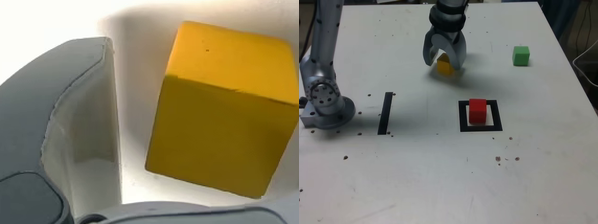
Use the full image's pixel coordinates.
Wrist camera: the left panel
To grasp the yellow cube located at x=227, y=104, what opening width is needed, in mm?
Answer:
40 millimeters.
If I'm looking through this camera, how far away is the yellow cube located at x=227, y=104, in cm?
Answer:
12.0 centimeters.
